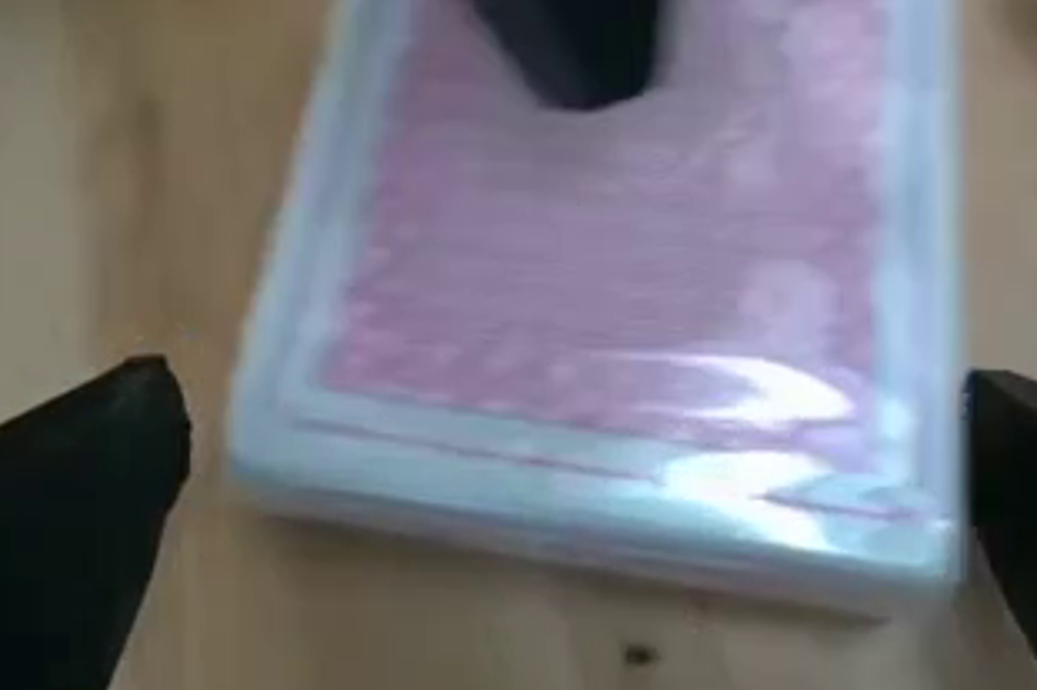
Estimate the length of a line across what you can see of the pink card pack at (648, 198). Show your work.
Physical size ≈ 6.6 cm
Edge pixels: (288, 198), (955, 198)
Size in the image = 955 − 288 = 667 px
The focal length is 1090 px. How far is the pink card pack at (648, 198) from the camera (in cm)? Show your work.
Distance from the camera = focal length × physical size ÷ size in the image = 1090 × 6.6 ÷ 667 = 10.8 cm
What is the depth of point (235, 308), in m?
0.127
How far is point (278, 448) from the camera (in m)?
0.103
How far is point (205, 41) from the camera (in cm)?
14.4
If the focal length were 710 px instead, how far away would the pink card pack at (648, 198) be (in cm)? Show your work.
Distance from the camera = focal length × physical size ÷ size in the image = 710 × 6.6 ÷ 667 = 7.0 cm
